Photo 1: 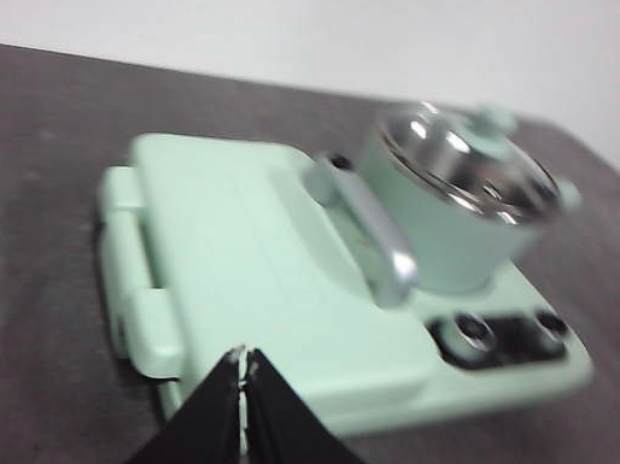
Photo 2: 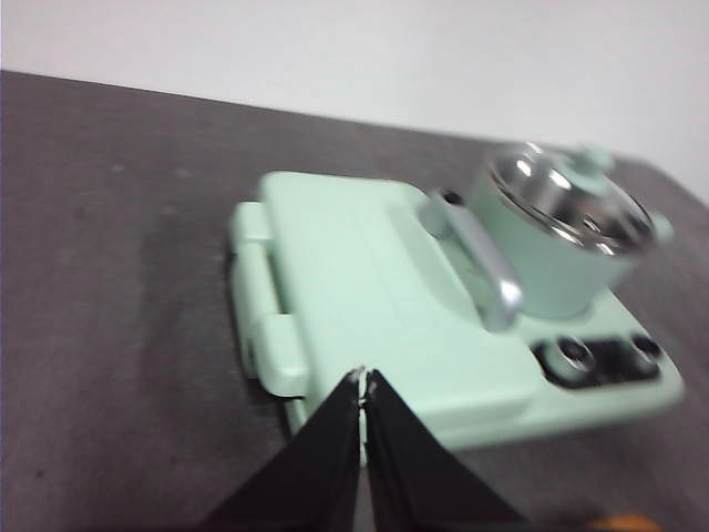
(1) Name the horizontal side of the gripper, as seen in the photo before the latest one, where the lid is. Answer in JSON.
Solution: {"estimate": "right"}
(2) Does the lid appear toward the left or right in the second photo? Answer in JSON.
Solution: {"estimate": "right"}
